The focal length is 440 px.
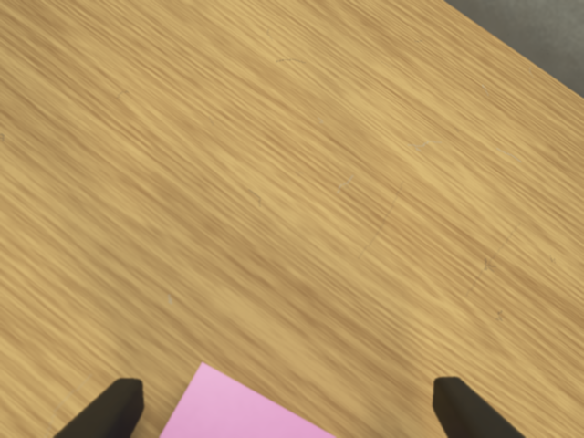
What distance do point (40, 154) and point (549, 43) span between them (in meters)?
0.514

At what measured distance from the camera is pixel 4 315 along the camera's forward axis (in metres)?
0.135

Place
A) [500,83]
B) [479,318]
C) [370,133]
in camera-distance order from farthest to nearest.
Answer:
[500,83] > [370,133] > [479,318]

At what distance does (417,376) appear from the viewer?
6.34 inches

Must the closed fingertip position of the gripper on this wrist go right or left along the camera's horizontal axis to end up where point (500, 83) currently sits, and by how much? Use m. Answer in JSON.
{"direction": "right", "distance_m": 0.117}

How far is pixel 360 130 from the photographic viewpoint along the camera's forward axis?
0.205m

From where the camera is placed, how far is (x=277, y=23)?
222mm

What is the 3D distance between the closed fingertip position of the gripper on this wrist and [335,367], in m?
0.035

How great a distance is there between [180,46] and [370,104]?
0.303 feet

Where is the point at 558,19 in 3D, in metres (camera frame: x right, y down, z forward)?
(0.275, -0.206, 0.458)

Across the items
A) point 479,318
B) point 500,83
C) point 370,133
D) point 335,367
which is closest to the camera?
point 335,367

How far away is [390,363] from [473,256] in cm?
6.3

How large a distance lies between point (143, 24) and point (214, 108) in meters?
0.053

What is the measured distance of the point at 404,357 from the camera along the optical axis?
163mm

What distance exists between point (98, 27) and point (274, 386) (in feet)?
0.541

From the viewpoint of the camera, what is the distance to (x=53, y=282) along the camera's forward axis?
14.3cm

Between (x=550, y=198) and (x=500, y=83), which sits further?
(x=500, y=83)

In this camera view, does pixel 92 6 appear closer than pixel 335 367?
No

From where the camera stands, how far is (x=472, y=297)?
0.596 ft

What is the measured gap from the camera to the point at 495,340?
176mm

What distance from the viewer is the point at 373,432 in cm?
14.9

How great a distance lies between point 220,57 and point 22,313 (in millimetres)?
132

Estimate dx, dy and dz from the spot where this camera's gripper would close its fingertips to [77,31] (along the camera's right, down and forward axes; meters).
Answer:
(-0.090, -0.128, 0.064)

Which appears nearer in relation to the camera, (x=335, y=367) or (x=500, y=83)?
(x=335, y=367)

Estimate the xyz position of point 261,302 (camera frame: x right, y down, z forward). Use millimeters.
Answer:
(-11, 30, 158)

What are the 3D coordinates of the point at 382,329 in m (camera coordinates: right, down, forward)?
(0.034, 0.041, 0.165)
